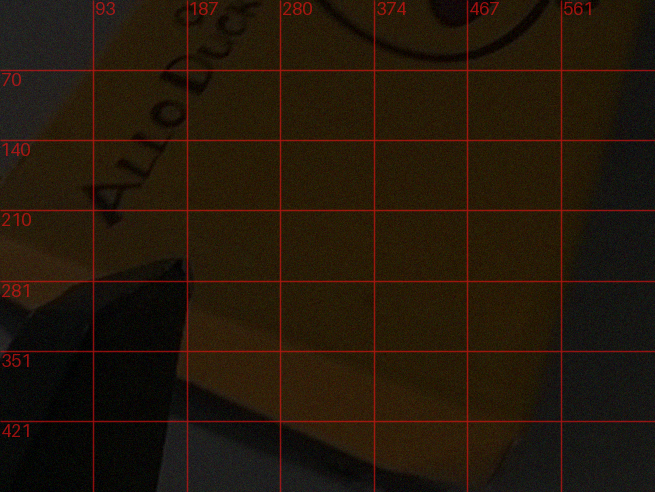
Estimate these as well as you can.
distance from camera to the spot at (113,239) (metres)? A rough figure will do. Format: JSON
{"value_m": 0.19}
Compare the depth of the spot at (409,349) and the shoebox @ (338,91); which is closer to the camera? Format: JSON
{"value": "spot at (409,349)"}
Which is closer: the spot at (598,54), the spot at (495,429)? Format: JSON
{"value": "spot at (495,429)"}
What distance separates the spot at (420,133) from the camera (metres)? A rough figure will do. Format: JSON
{"value_m": 0.21}
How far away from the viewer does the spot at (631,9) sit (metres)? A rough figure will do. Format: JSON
{"value_m": 0.24}
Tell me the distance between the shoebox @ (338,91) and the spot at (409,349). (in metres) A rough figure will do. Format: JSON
{"value_m": 0.07}
